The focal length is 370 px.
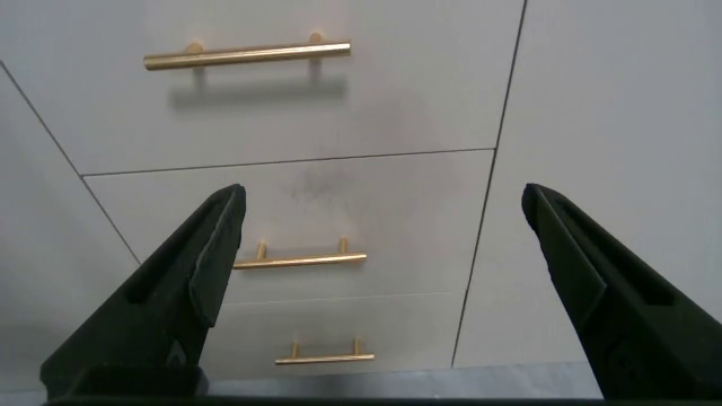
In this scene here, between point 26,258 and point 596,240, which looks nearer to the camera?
point 596,240

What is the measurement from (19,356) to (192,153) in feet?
1.822

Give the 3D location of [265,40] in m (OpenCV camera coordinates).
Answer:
(-0.069, -0.123, 0.278)

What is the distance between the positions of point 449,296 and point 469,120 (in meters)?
0.299

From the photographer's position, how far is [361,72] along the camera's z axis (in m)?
0.301

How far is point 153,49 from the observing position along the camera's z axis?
27.5 centimetres

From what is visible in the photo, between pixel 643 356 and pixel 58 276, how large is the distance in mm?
568

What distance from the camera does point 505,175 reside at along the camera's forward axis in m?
0.392

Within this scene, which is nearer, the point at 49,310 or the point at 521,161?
the point at 521,161

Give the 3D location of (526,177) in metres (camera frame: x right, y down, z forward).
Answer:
(0.183, -0.027, 0.395)

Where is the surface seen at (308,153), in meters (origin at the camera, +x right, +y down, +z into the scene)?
(-0.047, -0.046, 0.352)

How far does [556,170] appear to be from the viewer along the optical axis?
39.2 centimetres

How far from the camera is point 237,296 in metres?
0.505

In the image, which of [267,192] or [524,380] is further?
[524,380]

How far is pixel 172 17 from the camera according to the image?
26.1 centimetres

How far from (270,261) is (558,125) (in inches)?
13.49

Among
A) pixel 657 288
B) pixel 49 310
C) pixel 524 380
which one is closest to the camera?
pixel 657 288

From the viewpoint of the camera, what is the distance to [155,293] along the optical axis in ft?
0.252

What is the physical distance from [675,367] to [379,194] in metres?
0.336

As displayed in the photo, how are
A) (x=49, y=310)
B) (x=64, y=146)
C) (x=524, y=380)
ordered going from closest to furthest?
(x=64, y=146) → (x=49, y=310) → (x=524, y=380)

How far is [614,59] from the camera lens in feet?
1.010

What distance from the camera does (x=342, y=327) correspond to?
58.6 centimetres

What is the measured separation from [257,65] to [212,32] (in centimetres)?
3.9
